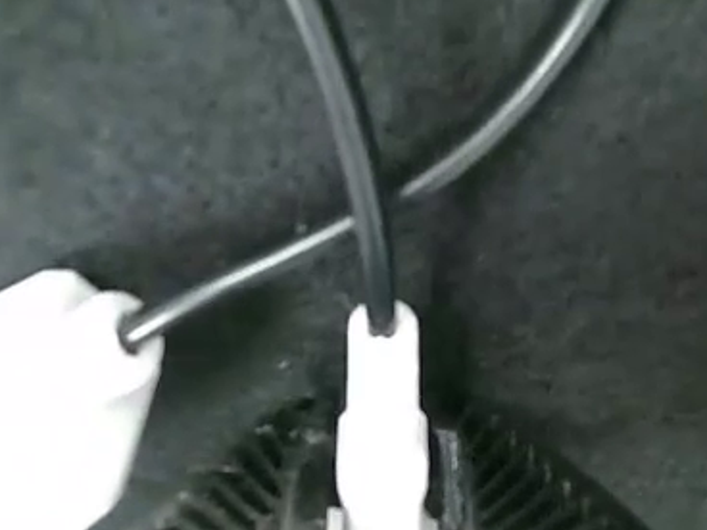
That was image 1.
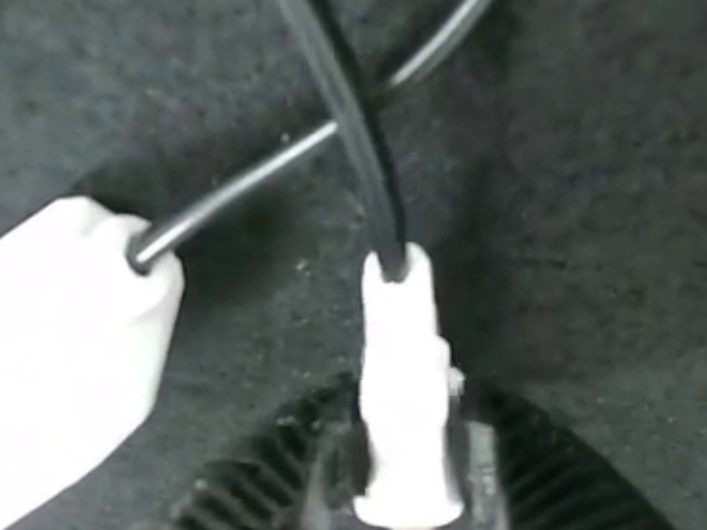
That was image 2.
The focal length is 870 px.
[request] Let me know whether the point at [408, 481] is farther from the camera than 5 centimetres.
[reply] Yes.
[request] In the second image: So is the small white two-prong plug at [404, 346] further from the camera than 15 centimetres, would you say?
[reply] No.
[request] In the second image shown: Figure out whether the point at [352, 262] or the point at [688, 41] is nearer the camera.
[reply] point at [688, 41]
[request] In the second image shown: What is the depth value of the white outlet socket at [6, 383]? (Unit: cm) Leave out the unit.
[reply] 10.5
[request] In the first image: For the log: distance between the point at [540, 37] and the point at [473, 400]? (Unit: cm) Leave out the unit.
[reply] 4.9
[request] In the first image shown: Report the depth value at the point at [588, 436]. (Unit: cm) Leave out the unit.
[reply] 11.5
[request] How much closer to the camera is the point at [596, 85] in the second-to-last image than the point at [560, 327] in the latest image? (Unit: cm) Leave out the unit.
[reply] 2.9
